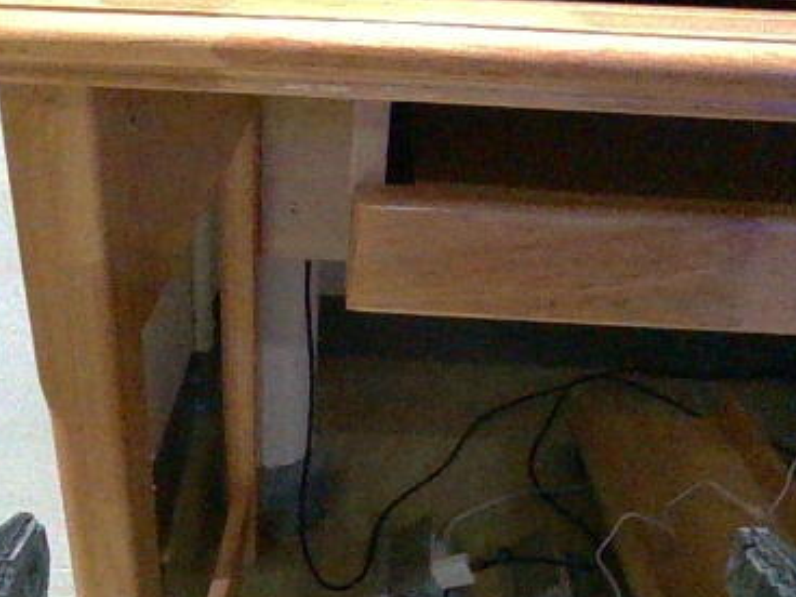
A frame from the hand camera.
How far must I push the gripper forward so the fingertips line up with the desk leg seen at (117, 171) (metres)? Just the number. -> 0.264
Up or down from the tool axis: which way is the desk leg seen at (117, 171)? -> down
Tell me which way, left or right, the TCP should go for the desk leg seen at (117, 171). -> left
